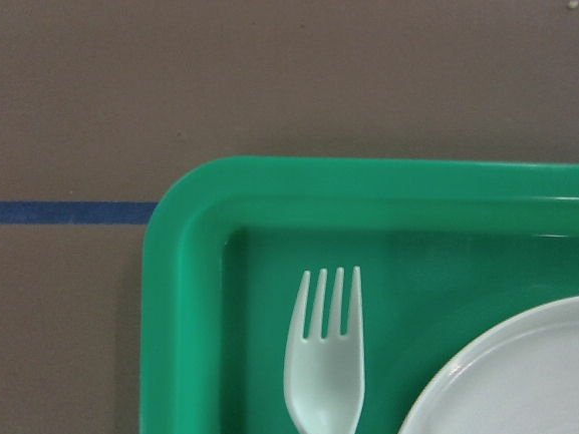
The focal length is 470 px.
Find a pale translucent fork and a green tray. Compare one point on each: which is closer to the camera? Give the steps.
Pale translucent fork: at (322, 365), depth ≈ 15.8 cm
Green tray: at (461, 246), depth ≈ 19.5 cm
Comparison: 15.8 < 19.5
Closer to the camera: pale translucent fork
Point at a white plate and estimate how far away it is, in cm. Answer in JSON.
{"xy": [521, 406], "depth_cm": 18.8}
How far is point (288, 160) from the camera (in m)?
0.161
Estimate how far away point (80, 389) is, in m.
0.195
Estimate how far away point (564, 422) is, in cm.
18.9
